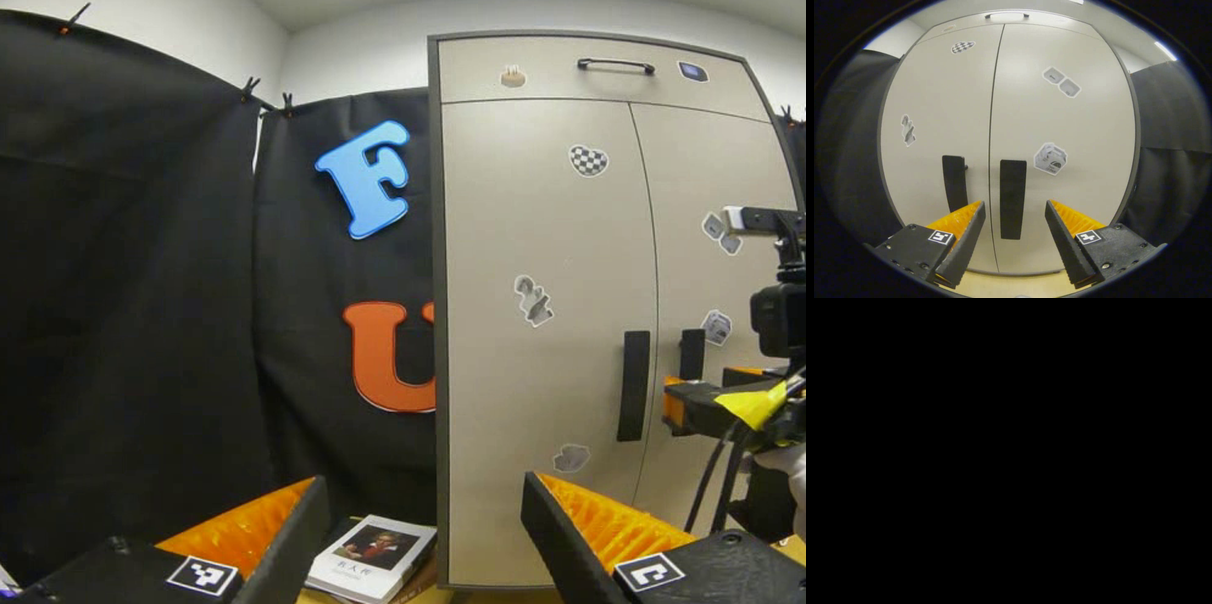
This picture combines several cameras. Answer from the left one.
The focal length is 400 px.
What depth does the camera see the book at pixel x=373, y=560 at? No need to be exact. 528mm
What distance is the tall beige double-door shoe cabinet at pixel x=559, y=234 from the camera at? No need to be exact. 408mm
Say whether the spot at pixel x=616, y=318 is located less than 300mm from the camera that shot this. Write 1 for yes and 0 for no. 0
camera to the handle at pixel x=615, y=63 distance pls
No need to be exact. 382mm
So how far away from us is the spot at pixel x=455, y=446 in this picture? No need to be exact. 441mm
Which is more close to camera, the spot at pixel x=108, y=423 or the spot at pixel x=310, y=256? the spot at pixel x=108, y=423
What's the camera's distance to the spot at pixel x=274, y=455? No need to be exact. 947mm
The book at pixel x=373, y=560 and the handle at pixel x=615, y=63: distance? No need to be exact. 954mm
